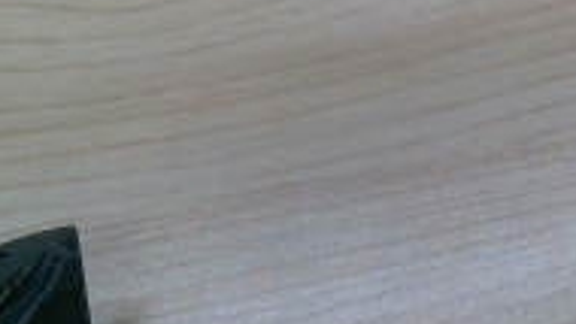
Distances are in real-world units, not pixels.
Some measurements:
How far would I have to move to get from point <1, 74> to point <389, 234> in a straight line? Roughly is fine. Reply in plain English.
The segment joining point <1, 74> and point <389, 234> has a length of 9 cm.

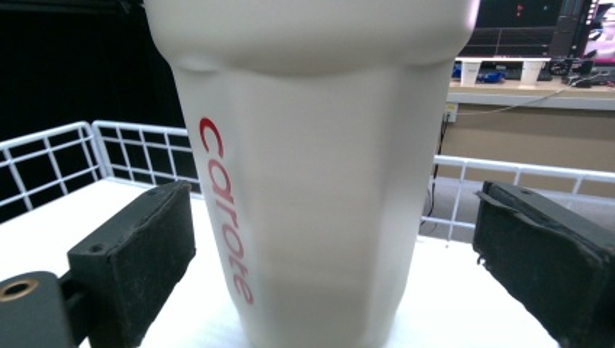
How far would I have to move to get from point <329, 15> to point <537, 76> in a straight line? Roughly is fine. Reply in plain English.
The segment joining point <329, 15> and point <537, 76> has a length of 153 cm.

